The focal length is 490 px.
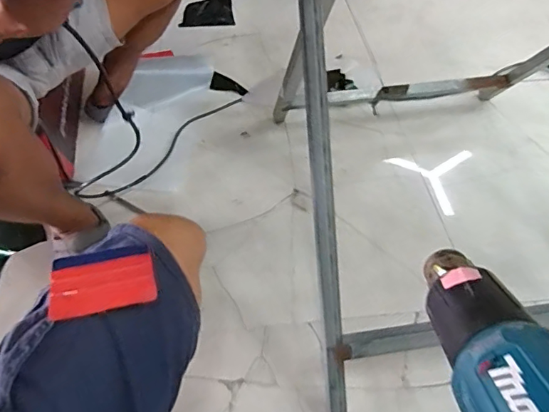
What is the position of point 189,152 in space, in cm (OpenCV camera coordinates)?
(-19.7, -12.5, 110.4)

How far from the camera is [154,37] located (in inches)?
39.51

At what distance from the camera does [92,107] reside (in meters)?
1.15

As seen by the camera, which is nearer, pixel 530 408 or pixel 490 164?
pixel 530 408

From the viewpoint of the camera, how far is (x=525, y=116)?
123.2cm

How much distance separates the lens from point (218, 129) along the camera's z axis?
115.8 cm

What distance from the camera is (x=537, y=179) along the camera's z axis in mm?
1075

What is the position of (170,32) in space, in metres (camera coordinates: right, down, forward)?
(-0.318, -0.531, 1.412)

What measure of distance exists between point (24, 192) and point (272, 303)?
1.445ft

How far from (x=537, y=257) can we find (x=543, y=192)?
196mm

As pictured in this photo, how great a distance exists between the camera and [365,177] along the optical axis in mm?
1077

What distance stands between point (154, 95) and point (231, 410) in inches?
28.83

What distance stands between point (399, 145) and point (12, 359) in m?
0.91

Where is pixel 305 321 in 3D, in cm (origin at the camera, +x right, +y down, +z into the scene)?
(4.9, 18.3, 84.2)

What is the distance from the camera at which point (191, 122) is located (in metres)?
1.17

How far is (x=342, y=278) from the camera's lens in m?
0.87

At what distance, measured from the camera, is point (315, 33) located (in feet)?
1.89

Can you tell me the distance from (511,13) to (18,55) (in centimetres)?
144.4

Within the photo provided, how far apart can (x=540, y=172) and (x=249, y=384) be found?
30.31 inches

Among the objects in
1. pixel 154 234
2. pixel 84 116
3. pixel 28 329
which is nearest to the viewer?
pixel 28 329

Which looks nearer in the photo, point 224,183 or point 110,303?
point 110,303

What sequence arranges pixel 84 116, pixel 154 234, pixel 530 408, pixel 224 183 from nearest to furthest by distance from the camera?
pixel 530 408
pixel 154 234
pixel 224 183
pixel 84 116

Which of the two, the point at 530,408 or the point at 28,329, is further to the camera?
the point at 28,329
